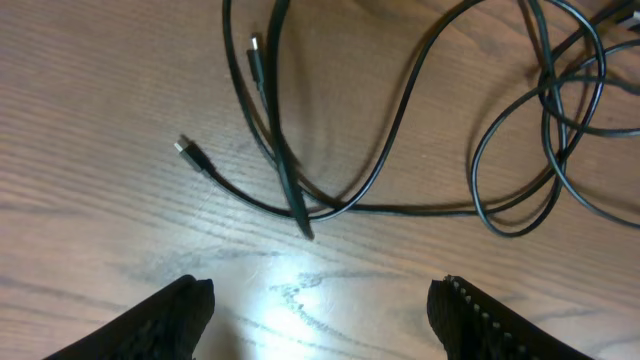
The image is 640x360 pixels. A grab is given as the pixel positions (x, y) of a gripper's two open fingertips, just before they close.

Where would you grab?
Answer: [[551, 199], [578, 175]]

